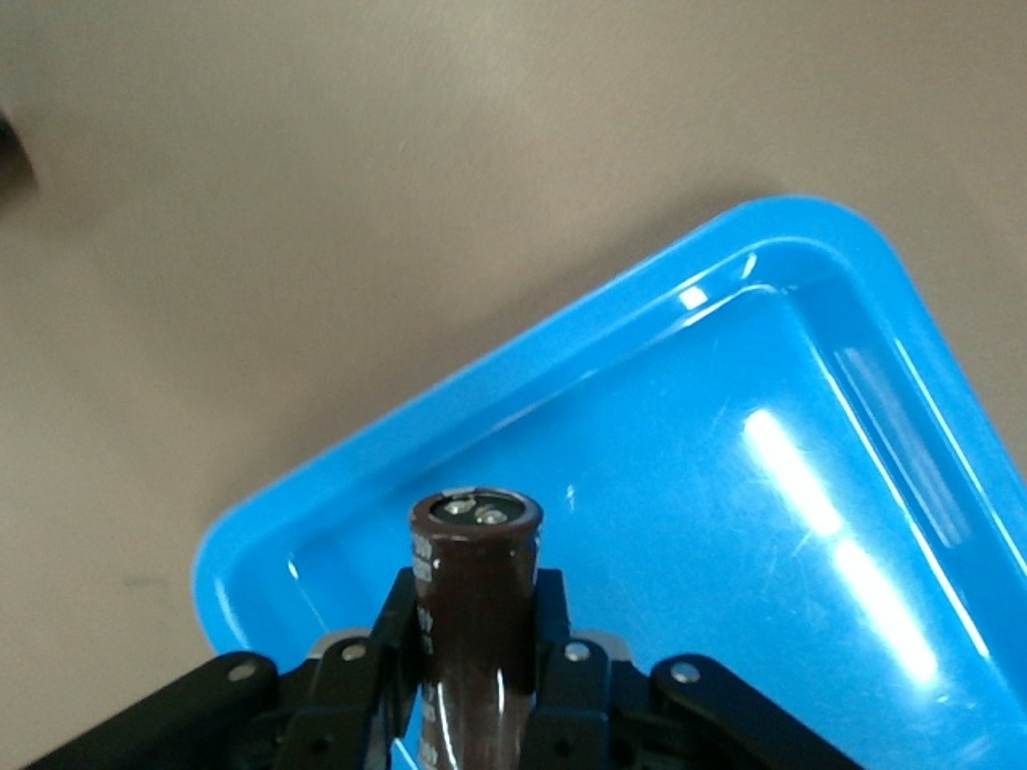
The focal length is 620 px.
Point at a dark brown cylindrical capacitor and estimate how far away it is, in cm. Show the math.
Pixel: (475, 536)
Edges: (421, 628), (531, 628)
Span in the image = 531 - 421 = 110 px
Actual span: about 2.4 cm
Depth = focal length * actual span / span in the image = 620 * 2.4 / 110 = 13.5 cm
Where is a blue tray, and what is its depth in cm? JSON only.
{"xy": [755, 445], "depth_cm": 22.0}
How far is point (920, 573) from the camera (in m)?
0.218
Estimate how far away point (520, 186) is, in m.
0.222
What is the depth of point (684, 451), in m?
0.223
